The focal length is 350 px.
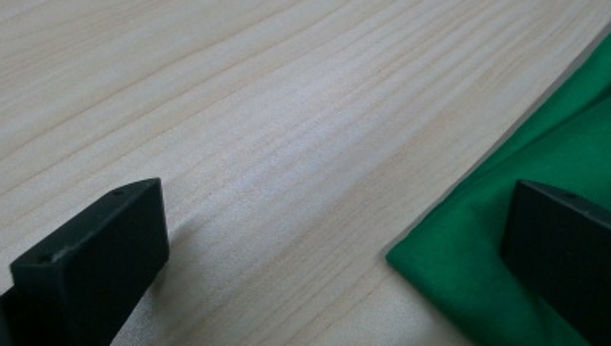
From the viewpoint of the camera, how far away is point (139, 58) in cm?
12.9

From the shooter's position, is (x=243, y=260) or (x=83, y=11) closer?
(x=243, y=260)

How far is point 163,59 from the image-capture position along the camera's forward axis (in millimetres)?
129

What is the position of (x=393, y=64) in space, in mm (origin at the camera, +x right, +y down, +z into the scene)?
(34, -41, 132)

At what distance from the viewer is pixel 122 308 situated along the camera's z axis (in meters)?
0.07

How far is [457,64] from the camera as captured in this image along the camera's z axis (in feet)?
0.44

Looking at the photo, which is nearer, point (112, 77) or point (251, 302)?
point (251, 302)

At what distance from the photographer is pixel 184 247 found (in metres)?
0.10

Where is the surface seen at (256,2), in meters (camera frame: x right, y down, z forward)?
(-0.021, -0.073, 0.145)

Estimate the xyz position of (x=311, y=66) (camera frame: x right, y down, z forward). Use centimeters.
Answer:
(0.2, -4.0, 13.0)

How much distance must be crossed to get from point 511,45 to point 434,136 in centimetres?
6.0

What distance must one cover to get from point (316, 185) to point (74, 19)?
0.396 ft

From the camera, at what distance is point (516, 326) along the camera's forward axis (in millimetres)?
82

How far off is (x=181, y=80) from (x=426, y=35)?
0.10 m

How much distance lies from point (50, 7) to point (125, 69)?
51mm

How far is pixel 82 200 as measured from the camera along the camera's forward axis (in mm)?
102

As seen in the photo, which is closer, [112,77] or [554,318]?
[554,318]

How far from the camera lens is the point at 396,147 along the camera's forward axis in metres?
0.12

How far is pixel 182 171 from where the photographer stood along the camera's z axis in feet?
0.35

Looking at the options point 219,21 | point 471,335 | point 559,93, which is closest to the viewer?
point 471,335

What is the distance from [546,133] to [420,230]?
0.06 meters

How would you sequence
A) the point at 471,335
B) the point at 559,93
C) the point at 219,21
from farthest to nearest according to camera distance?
the point at 219,21
the point at 559,93
the point at 471,335

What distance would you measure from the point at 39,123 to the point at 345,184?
0.10m
